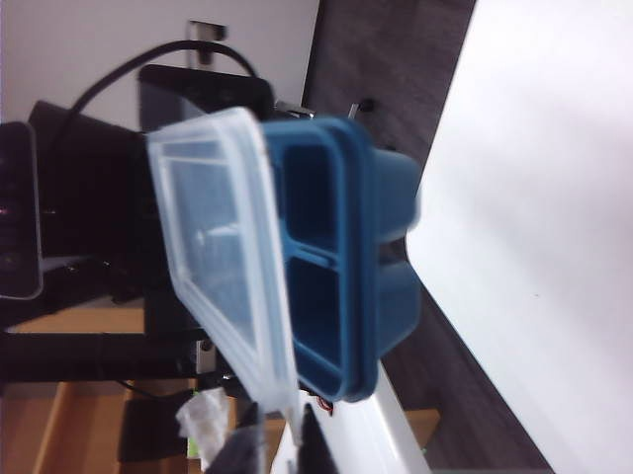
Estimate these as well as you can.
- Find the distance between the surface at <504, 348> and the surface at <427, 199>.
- 18.3 centimeters
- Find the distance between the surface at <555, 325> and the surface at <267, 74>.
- 303.9 centimeters
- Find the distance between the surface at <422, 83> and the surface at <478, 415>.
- 119.3 centimeters
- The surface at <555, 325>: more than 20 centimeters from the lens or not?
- Yes
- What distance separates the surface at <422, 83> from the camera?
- 174.1 centimeters
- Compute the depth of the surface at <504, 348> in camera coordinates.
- 36.7 centimeters
